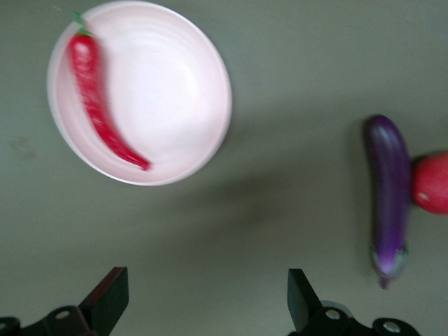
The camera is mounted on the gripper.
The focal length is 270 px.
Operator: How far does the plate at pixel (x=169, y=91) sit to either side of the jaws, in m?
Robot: Roughly 0.057 meters left for the plate at pixel (x=169, y=91).
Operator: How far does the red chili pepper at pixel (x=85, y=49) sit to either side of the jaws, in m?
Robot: Roughly 0.138 meters left for the red chili pepper at pixel (x=85, y=49).
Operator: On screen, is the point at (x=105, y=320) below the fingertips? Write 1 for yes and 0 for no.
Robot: 1.
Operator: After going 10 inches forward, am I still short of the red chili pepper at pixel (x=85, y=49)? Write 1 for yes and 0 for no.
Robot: 0
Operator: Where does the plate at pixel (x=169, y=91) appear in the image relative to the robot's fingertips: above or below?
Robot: The plate at pixel (x=169, y=91) appears above the robot's fingertips in the image.
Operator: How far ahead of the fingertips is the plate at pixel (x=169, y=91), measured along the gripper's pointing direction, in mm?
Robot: Roughly 167 millimeters ahead of the tips.
